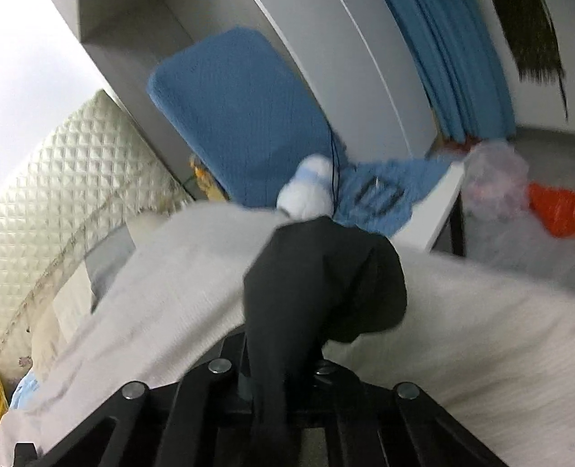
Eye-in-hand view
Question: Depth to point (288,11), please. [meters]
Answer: 0.64 m

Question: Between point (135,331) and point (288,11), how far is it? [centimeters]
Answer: 90 cm

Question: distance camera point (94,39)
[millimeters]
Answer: 647 mm

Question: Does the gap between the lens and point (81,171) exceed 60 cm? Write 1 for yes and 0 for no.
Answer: 1

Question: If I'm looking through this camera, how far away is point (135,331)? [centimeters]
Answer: 38 cm

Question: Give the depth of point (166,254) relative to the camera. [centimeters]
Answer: 51 cm

